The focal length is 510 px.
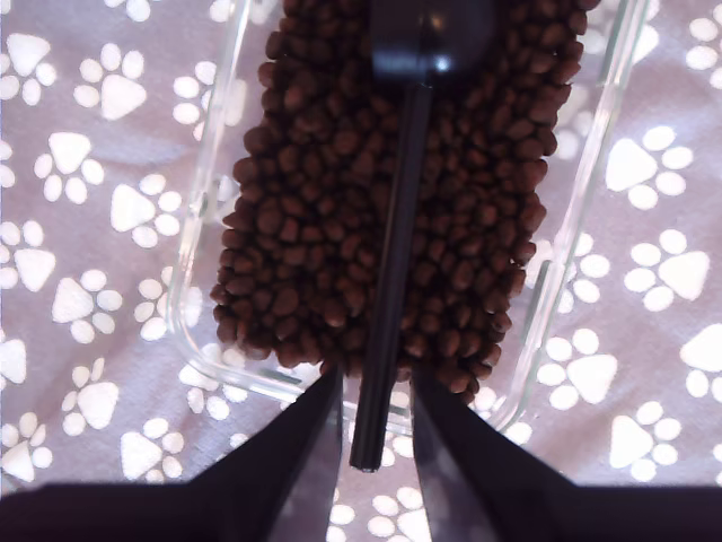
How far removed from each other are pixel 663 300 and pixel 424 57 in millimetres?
140

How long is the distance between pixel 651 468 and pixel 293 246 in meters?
0.175

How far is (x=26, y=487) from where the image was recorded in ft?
0.767

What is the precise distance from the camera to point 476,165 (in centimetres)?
17.4

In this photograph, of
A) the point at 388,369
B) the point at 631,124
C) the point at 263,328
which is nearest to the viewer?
the point at 388,369

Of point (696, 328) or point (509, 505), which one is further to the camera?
point (696, 328)

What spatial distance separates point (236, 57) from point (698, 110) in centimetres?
18.8

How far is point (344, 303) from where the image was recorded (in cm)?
17.5

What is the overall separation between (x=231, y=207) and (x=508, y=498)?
179mm

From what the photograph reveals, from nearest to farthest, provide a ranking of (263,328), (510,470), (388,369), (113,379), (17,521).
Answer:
(17,521) → (510,470) → (388,369) → (263,328) → (113,379)

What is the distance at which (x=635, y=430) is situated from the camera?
0.214 metres

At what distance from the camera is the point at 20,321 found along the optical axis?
0.760 ft

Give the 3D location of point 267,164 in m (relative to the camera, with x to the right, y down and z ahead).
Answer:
(-0.034, -0.037, 0.172)

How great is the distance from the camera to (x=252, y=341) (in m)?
0.171

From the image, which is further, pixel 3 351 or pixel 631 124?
pixel 3 351

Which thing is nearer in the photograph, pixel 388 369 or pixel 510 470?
pixel 510 470

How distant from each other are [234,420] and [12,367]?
4.15 inches

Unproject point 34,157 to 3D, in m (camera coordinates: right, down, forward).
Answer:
(-0.147, -0.051, 0.225)

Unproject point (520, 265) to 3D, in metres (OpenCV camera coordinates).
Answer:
(0.051, -0.003, 0.171)

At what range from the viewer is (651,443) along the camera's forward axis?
8.43 inches

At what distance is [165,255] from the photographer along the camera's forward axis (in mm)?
223

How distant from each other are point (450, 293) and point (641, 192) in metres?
0.097

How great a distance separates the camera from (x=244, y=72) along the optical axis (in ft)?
0.703
